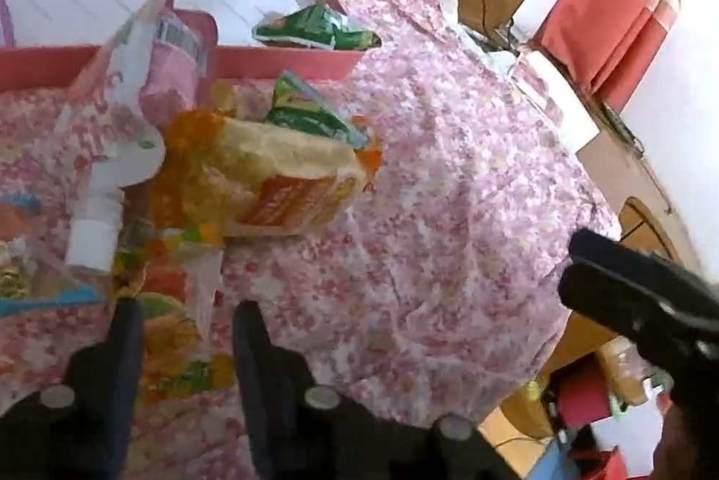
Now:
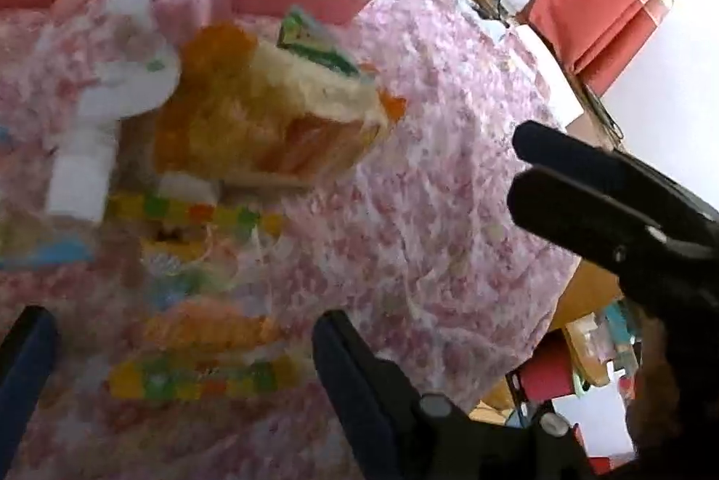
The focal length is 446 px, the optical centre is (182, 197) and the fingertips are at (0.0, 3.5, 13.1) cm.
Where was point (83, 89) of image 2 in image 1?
[93, 163]
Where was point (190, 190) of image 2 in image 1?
[185, 244]
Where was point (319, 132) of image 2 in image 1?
[291, 190]
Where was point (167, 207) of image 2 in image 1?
[167, 258]
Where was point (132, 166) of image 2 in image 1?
[138, 225]
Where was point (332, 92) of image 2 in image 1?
[305, 154]
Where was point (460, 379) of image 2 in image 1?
[448, 403]
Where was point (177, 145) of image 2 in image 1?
[172, 206]
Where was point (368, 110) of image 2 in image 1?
[341, 167]
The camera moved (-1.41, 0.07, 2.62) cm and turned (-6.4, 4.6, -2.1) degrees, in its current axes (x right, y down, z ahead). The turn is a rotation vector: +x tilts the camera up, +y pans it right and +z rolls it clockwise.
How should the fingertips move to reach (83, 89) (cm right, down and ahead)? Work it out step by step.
Match in image 1: (93, 163)
Lens distortion: small
Without the rotation = (93, 163) rotated by (6.4, -4.6, 2.1) degrees = (56, 107)
Disparity in x = 56 - 83 = -27 px
Pixels from centre = 56 - 182 = -126 px
Depth = (focal length * move right - pixels from centre * move ahead) / disparity = (446 * (-1.41) - (-126) * 2.62) / (-27) = (-628.86 - (-330.12)) / (-27) = -298.74 / (-27) = 11.1 cm
Right of the camera: about -2.6 cm
Down from the camera: about -2.8 cm
Offset = (right, down, depth) - fingertips = (-2.6, -2.8, 11.1) - (0.0, 3.5, 13.1) = (-2.6, -6.3, -2.0) cm
Would closing now pinch that exact spot? no
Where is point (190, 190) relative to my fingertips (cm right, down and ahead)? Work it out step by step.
Match in image 1: (185, 244)
Lens distortion: small
Without the rotation = (185, 244) rotated by (6.4, -4.6, 2.1) degrees = (148, 193)
Disparity in x = 148 - 190 = -42 px
Pixels from centre = 148 - 182 = -34 px
Depth = (focal length * move right - pixels from centre * move ahead) / disparity = (446 * (-1.41) - (-34) * 2.62) / (-42) = (-628.86 - (-89.08)) / (-42) = -539.78 / (-42) = 12.9 cm
Right of the camera = (x - centre x) * depth / focal length = (190 - 182) * 12.9 / 446 = 0.2 cm
Down from the camera = (y - centre y) * depth / focal length = (190 - 197) * 12.9 / 446 = -0.2 cm
Offset = (right, down, depth) - fingertips = (0.2, -0.2, 12.9) - (0.0, 3.5, 13.1) = (0.2, -3.7, -0.2) cm
Would closing now pinch that exact spot? no
